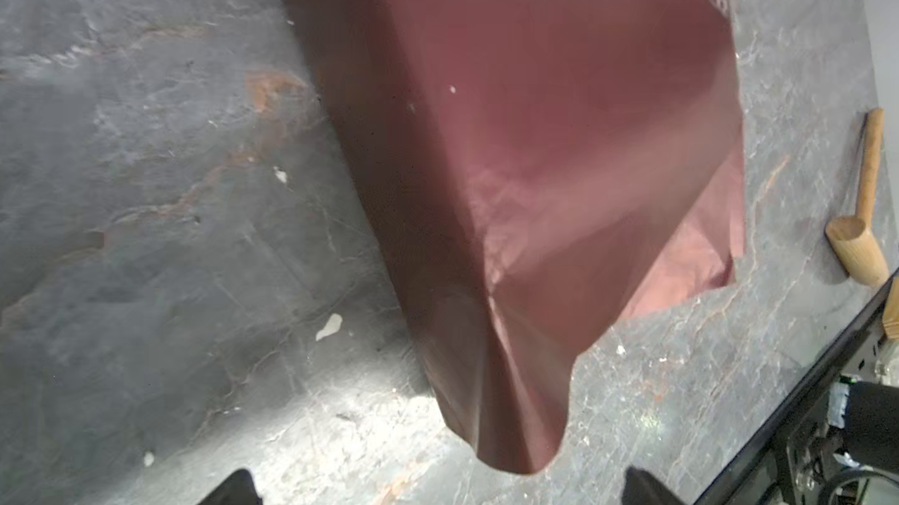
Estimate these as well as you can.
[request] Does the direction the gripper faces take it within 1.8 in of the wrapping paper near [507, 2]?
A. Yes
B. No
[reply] B
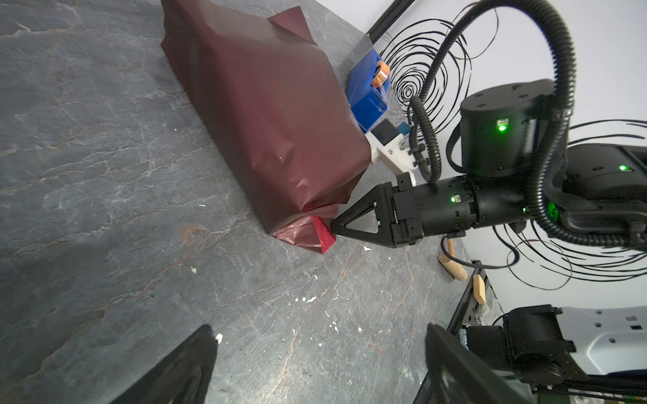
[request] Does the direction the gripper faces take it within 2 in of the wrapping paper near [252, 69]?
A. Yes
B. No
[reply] B
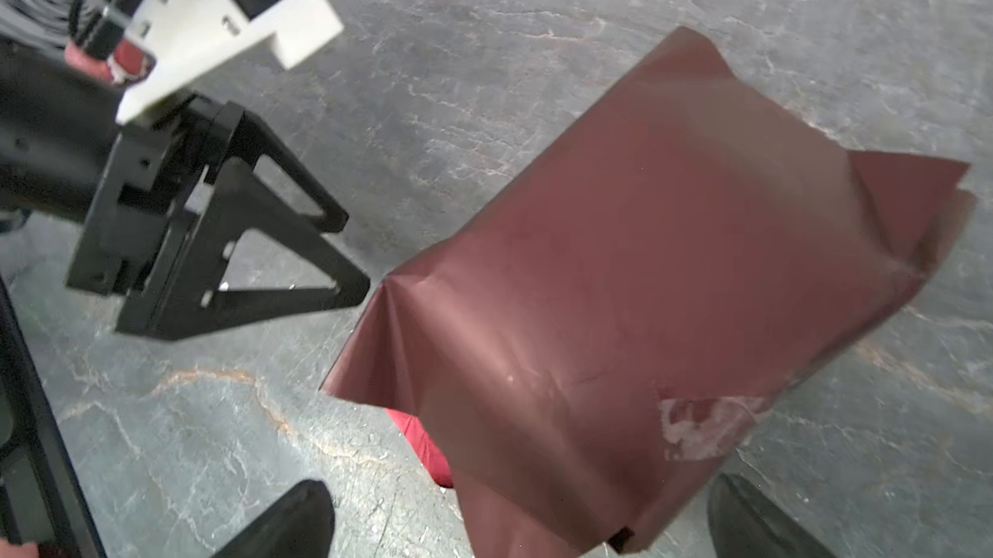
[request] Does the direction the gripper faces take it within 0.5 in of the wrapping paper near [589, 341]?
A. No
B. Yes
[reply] A
